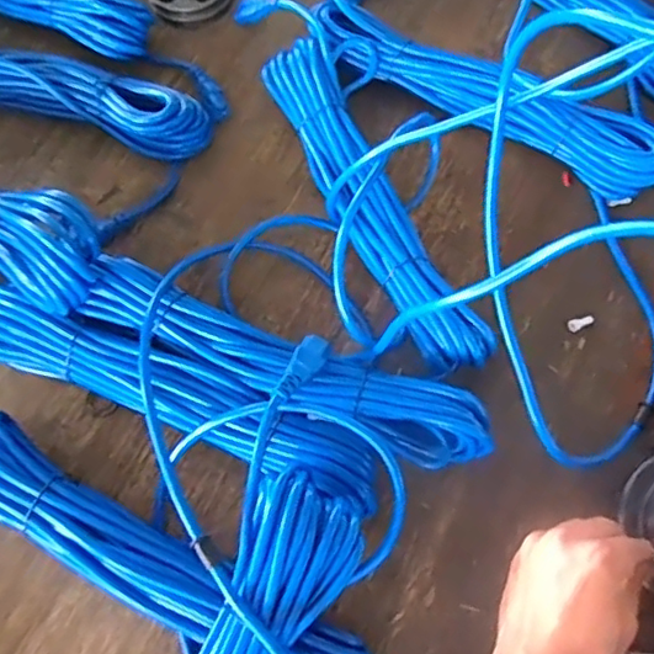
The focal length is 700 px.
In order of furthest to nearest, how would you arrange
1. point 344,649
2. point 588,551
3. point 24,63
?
point 24,63, point 344,649, point 588,551

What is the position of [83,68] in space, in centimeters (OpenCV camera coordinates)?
(-23.3, -24.7, 66.3)

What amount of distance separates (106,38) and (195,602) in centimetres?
52.6

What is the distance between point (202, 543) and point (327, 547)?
79 millimetres

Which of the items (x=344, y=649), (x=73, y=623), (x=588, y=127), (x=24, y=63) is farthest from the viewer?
(x=24, y=63)

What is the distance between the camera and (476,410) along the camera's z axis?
50.0cm

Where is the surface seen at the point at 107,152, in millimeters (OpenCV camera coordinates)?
(-210, -168, 665)

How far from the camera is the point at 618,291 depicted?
1.947ft

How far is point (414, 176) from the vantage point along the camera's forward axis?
63.6cm

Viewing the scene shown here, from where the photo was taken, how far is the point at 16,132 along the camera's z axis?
68.6 centimetres

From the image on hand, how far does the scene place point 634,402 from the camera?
0.557 m

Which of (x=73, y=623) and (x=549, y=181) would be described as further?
(x=549, y=181)

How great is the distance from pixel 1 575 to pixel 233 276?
29.3cm

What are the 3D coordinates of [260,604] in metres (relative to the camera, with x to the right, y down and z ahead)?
(-0.040, 0.168, 0.428)

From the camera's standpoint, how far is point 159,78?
671 millimetres

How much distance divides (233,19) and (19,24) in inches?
8.78

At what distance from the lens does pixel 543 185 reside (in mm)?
635

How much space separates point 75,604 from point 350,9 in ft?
1.852

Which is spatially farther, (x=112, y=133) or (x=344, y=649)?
(x=112, y=133)

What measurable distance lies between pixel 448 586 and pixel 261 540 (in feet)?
0.502

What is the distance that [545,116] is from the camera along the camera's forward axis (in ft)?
1.977

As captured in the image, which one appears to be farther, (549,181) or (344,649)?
(549,181)

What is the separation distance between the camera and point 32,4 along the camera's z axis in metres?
0.707
